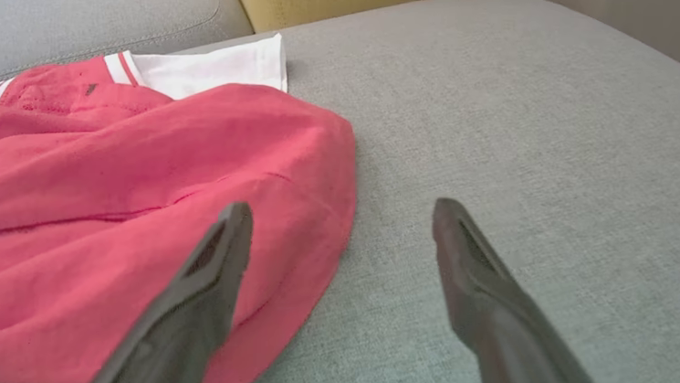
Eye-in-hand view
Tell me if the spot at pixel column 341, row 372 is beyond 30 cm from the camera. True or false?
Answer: false
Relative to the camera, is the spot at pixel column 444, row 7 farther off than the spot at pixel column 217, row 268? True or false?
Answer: true
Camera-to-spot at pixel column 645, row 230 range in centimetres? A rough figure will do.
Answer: 20 cm
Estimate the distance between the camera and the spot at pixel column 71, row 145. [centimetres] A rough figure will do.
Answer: 19 cm
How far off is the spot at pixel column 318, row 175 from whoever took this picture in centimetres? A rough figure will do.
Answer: 20 cm
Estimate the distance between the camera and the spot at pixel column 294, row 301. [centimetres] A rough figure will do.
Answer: 18 cm
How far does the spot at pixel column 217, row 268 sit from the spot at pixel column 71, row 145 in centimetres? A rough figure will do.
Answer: 14 cm
